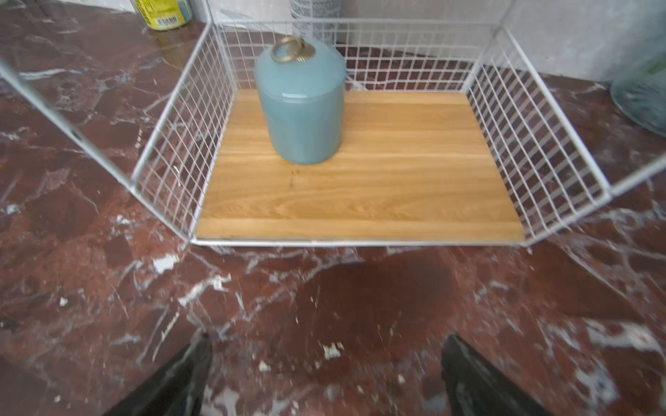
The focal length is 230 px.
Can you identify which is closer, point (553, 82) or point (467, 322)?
point (467, 322)

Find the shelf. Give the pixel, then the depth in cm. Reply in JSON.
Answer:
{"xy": [360, 187], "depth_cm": 22.7}

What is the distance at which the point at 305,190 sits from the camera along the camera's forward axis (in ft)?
0.739

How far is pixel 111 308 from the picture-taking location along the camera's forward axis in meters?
0.187

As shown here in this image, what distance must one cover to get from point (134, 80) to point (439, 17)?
1.465 ft

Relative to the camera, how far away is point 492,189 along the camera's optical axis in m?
0.228

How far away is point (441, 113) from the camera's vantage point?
278 mm

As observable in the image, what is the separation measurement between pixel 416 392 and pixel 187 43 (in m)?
0.503

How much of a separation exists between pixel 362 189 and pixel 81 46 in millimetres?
486

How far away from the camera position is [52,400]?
15.9 cm

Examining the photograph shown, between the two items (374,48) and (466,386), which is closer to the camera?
(466,386)

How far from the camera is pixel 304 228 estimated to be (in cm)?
20.7

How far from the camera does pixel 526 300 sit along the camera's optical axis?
19.3cm

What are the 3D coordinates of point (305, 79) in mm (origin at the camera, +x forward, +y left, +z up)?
(170, 15, 88)

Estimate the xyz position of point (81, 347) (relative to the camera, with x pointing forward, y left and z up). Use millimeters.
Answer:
(174, 182, -96)

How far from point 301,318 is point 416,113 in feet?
0.796

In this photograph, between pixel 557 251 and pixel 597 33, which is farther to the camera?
pixel 597 33

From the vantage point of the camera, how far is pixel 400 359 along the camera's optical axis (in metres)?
0.173
